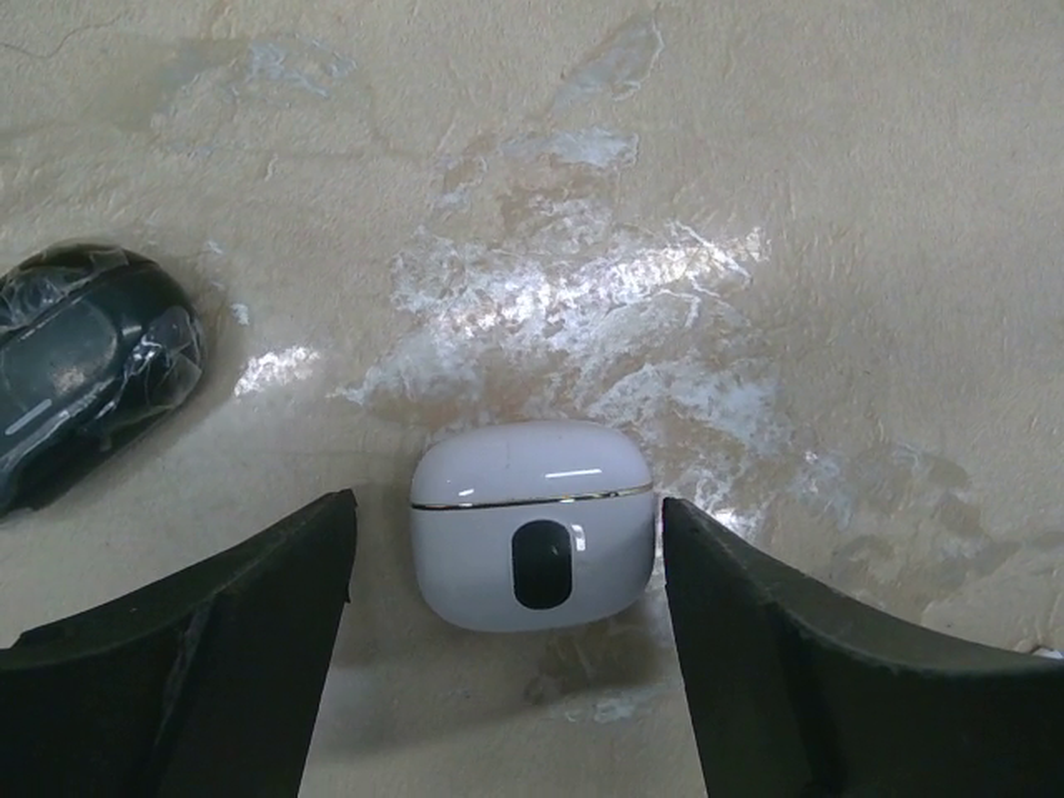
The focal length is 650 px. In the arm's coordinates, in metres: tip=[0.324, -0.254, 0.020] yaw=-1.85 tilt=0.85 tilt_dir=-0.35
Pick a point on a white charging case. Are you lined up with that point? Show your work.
White charging case: pixel (534, 514)
Where the gripper would land if lowered straight down: (506, 511)
Offset right in the picture: about 0.005 m
Offset up in the picture: about 0.001 m
Picture right, in the arm's axes = (cos(yaw), sin(yaw)) = (cos(-1.85), sin(-1.85)) = (-0.276, -0.961)
Picture up, in the arm's axes = (-sin(yaw), cos(yaw)) = (0.961, -0.276)
Move = offset right * picture right + offset up * picture up = 0.005 * (-0.276, -0.961) + 0.001 * (0.961, -0.276) = (0.000, -0.005) m
New position = tip + move = (0.324, -0.254) + (0.000, -0.005) = (0.324, -0.259) m
Length of the move = sqrt(0.000^2 + (-0.005)^2) = 0.005 m
Lined up (within 0.02 m)? 0.005 < 0.02, so yes
